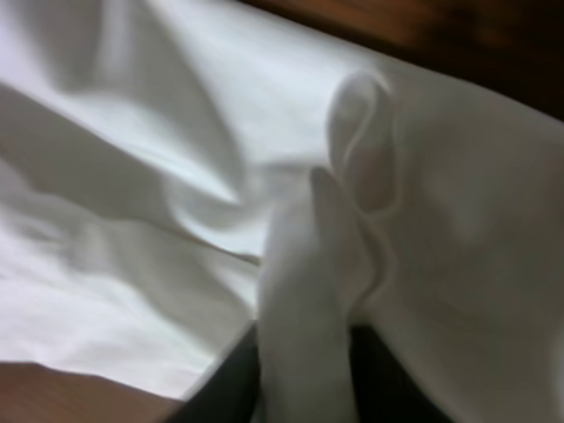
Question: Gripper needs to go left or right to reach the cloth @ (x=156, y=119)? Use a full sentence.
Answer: Horizontally, the cloth @ (x=156, y=119) is offset from the gripper to the left.

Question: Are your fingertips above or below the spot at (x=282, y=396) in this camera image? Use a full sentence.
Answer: The fingertips appear above the spot at (x=282, y=396) in the camera image.

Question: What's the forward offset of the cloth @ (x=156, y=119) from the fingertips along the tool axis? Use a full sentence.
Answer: In the gripper's forward direction, the gap from the tips to the cloth @ (x=156, y=119) measures 2.3 in.

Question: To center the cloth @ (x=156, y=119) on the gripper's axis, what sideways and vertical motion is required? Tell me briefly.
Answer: The gripper should go 2.1 in left and 1.8 in up.

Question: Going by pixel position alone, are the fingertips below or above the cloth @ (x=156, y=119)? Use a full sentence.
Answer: In the image, the fingertips are below the cloth @ (x=156, y=119).

